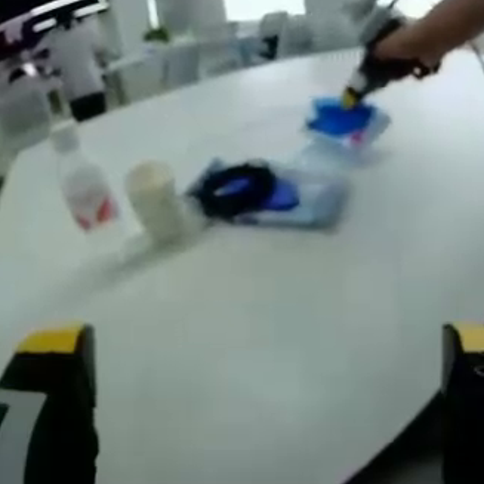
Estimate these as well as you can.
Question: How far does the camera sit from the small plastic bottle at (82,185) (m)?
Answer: 0.288 meters

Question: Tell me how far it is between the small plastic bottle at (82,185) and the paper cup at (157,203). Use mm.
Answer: 90 millimeters

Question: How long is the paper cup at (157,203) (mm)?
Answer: 101 millimeters

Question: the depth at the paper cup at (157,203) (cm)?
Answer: 34.4 centimeters

